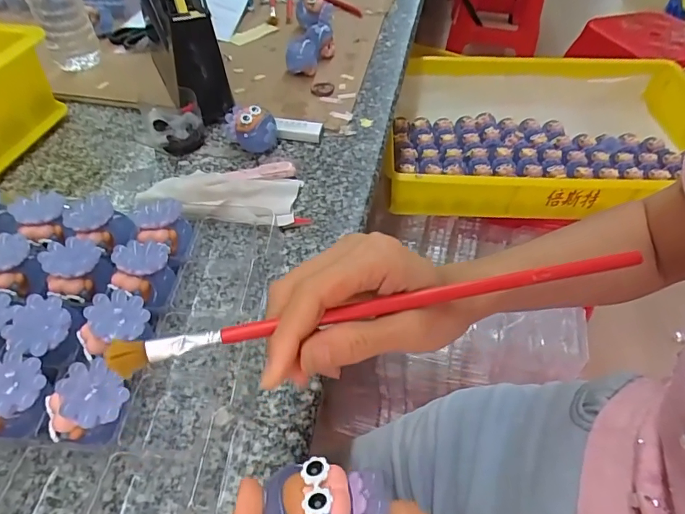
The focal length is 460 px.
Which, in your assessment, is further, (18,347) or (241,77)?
(241,77)

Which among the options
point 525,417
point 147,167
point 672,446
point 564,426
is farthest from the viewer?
point 147,167

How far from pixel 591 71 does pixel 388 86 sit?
611 millimetres

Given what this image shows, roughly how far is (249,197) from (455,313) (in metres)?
0.248

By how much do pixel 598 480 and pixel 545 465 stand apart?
5.3 centimetres

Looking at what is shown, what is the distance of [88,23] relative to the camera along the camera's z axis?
573mm

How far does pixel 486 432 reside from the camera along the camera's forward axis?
418mm

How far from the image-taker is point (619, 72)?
0.952 metres

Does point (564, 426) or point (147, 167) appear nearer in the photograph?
point (564, 426)

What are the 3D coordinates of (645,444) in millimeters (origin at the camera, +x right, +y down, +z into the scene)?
(191, 118, 291)

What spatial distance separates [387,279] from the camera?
0.721 ft

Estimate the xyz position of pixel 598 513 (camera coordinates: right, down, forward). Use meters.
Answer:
(0.157, 0.158, 0.283)

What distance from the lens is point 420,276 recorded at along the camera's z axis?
0.227 meters

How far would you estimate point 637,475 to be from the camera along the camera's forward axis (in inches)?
10.96

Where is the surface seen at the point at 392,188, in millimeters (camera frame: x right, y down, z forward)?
(77, -106, 716)

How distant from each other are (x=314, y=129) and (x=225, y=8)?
333 mm

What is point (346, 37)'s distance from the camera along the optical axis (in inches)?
25.73

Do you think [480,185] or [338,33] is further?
[480,185]

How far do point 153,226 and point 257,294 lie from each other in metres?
0.093

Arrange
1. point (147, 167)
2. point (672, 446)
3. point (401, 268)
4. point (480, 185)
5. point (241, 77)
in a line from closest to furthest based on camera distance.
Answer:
point (401, 268) → point (672, 446) → point (147, 167) → point (241, 77) → point (480, 185)

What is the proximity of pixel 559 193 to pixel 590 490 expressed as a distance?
1.767 feet

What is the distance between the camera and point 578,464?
12.59 inches

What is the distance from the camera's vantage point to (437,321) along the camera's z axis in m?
0.234
